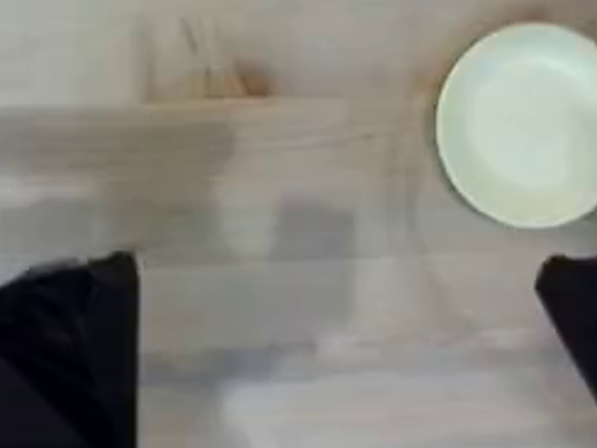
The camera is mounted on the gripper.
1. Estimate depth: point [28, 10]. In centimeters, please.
45.5 cm
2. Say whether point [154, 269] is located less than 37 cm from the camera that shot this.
no
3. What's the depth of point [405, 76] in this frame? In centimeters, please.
51.3 cm
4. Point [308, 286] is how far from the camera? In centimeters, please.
50.1 cm
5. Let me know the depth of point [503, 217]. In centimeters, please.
52.8 cm
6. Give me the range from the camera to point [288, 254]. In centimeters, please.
49.8 cm
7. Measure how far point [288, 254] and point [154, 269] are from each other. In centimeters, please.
7.5 cm
